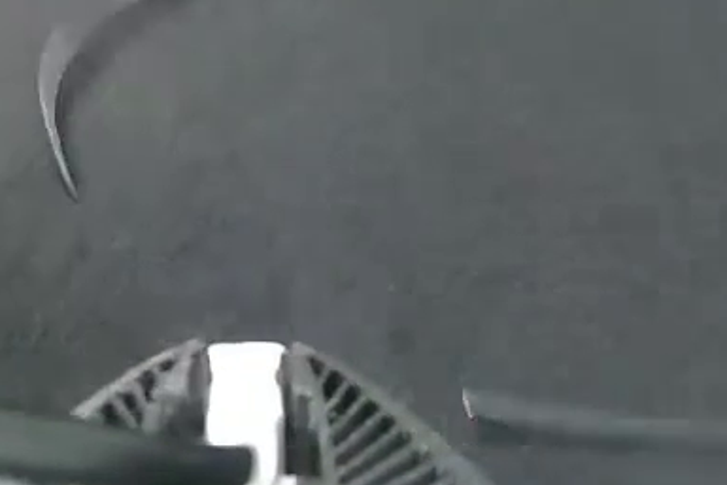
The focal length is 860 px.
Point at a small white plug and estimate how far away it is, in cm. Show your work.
Pixel: (250, 425)
Opposite edges: (204, 426), (284, 426)
Apparent size = 284 − 204 = 80 px
Physical size ≈ 1.0 cm
Distance = focal length × physical size ÷ apparent size = 860 × 1.0 ÷ 80 = 10.8 cm
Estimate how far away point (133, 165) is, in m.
0.25
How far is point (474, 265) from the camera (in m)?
0.23
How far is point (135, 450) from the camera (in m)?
0.09
